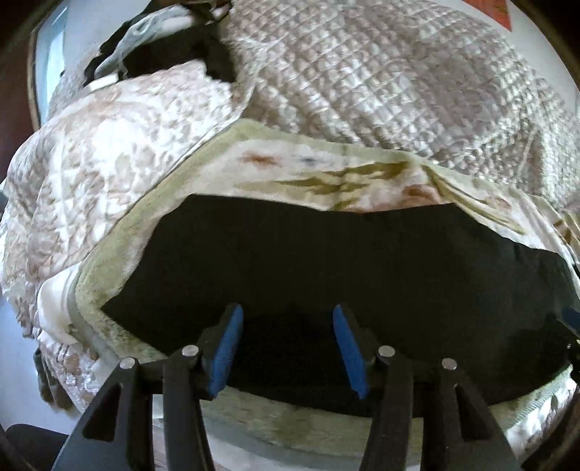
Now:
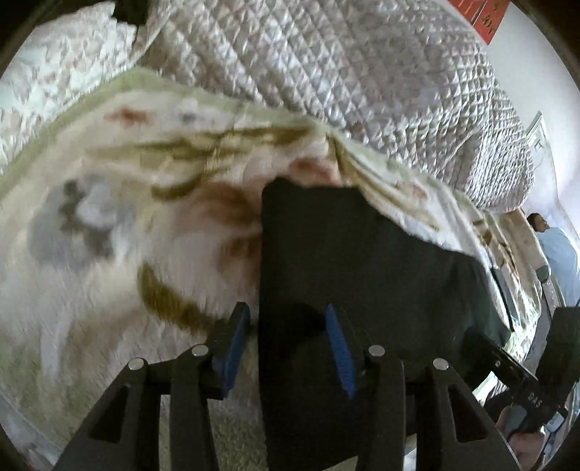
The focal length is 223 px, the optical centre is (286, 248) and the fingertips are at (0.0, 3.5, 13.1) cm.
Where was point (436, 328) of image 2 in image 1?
[527, 317]
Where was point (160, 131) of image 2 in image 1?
[292, 171]
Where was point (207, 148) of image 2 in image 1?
[336, 183]
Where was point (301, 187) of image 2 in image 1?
[417, 208]
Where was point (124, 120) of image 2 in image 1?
[256, 162]
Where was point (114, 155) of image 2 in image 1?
[263, 188]
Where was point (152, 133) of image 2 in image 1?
[287, 173]
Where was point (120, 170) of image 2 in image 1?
[274, 199]
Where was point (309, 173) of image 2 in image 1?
[417, 197]
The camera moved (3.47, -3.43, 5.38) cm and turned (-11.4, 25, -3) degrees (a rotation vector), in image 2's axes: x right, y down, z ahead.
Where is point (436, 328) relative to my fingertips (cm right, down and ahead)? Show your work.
Match in image 1: (527, 317)
Lens distortion: too large to triangulate
Estimated depth: about 16.3 cm
Right of the camera: about 14.0 cm
Down from the camera: about 7.4 cm
Offset = (right, down, depth) - fingertips = (14.0, 7.4, 16.3) - (0.0, 3.5, 13.1) = (14.0, 3.9, 3.2) cm
Between the fingers? no
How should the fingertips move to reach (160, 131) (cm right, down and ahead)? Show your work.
Match in image 1: (292, 171)
Lens distortion: too large to triangulate
Estimated depth: about 19.2 cm
Right of the camera: about -14.0 cm
Down from the camera: about -12.9 cm
Offset = (right, down, depth) - fingertips = (-14.0, -12.9, 19.2) - (0.0, 3.5, 13.1) = (-14.0, -16.4, 6.1) cm
Between the fingers? no
